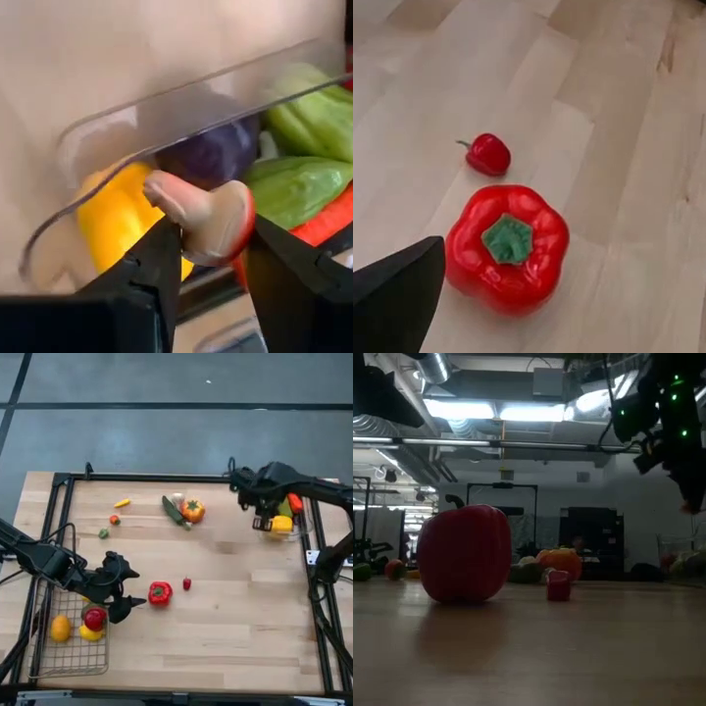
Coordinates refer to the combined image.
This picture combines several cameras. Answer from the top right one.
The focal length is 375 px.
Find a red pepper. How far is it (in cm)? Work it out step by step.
Location: (507, 246)
Endpoints: (480, 299), (538, 194)
Size in pixels = √((538 − 480)² + (299 − 194)²) = 120 px
Physical size ≈ 7.1 cm
Distance = focal length × physical size ÷ size in pixels = 375 × 7.1 ÷ 120 = 22.2 cm
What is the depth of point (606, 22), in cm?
45.6
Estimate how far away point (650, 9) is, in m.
0.49
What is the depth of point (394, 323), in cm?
8.5
